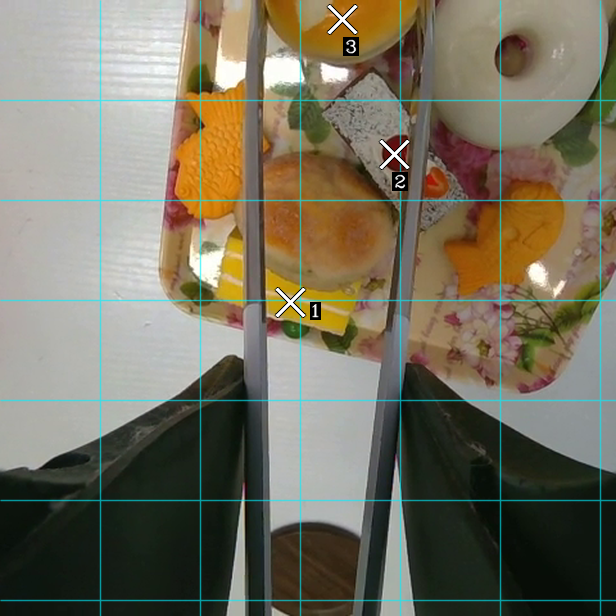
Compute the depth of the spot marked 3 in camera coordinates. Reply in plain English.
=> The spot marked 3 sits about 15.5 cm away.
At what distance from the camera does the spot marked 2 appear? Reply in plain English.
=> Depth: 18.9 cm.
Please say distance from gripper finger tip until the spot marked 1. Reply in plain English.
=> roughly 9.1 cm
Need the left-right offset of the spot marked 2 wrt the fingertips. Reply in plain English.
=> Approximately 2.6 cm right.
